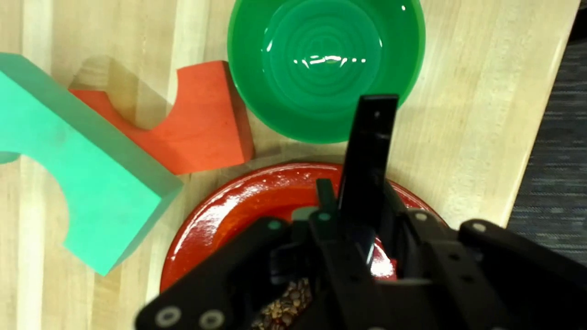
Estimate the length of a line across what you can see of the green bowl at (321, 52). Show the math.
True span ≈ 11.6 cm
Opposite edges: (231, 71), (418, 71)
Apparent span = 418 − 231 = 187 px
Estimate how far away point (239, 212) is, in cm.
26.9
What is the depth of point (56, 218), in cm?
31.5
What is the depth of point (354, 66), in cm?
24.7
